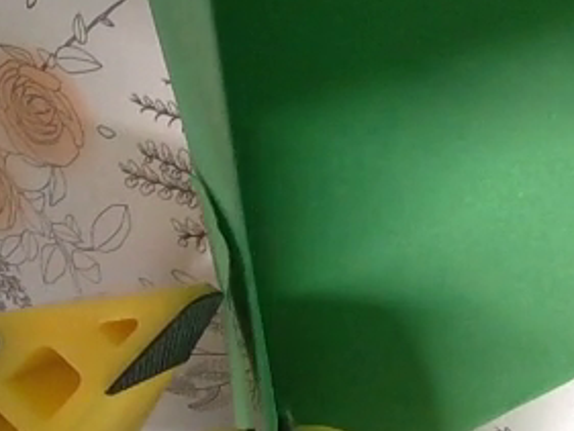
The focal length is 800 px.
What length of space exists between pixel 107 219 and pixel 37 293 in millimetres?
49

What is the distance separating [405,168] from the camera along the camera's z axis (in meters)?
0.124

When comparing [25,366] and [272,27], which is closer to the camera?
[272,27]

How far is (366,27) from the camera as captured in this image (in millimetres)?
113

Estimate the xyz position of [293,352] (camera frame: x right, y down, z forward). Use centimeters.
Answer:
(0.1, 2.5, 14.8)

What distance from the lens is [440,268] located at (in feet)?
0.436

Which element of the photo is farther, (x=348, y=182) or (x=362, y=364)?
(x=362, y=364)

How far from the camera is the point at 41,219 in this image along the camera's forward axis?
194mm

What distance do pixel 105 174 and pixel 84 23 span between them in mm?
36

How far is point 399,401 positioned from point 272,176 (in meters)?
0.052

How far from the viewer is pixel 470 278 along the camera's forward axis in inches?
5.22

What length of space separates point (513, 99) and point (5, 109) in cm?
11.5

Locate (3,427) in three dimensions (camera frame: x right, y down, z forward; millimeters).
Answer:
(-49, 36, 137)

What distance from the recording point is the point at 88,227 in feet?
0.607

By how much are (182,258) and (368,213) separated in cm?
5.7

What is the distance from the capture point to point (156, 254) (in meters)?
0.178

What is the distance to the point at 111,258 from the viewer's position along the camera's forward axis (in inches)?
7.39

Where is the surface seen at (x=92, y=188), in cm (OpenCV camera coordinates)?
(-4.3, -0.6, 17.6)

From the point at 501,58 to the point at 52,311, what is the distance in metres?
0.086

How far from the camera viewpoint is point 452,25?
108mm
